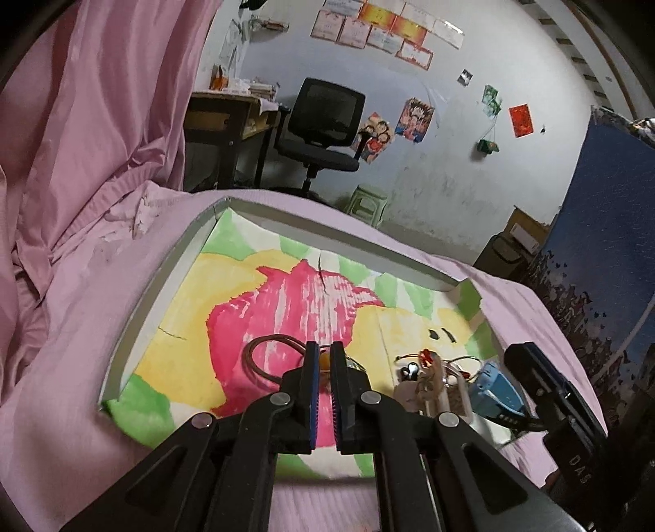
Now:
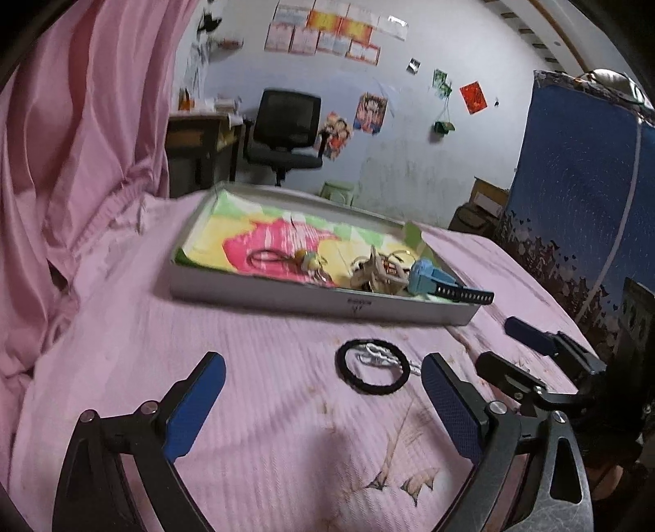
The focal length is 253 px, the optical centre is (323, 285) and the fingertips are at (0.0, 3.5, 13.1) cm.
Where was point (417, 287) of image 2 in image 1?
[477, 407]
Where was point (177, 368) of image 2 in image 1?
out of view
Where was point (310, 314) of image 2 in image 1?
[331, 481]
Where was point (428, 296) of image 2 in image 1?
[487, 422]
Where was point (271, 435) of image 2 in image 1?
out of view
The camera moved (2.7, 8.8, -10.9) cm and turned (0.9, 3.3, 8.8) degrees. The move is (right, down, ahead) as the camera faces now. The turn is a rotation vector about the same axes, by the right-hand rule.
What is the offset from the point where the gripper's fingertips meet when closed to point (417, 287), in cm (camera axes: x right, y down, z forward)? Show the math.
Match in image 1: (477, 407)
Lens distortion: too large to triangulate
Depth by eye ≈ 28.8 cm
Right of the camera ≈ 11.3 cm
Down from the camera ≈ 0.3 cm
Offset = (right, down, depth) - fingertips = (11.3, 0.3, 28.8) - (0.0, 3.5, 13.1) = (11.3, -3.2, 15.7) cm
Would closing now pinch that exact spot? no
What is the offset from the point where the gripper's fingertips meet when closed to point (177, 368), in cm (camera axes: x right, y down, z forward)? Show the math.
Match in image 1: out of view, so can't triangulate
Depth by eye ≈ 13.5 cm
Right of the camera ≈ -9.3 cm
Down from the camera ≈ 5.3 cm
Offset = (right, down, depth) - fingertips = (-9.3, 5.3, 13.5) - (0.0, 3.5, 13.1) = (-9.3, 1.8, 0.4) cm
Would closing now pinch that exact spot? no
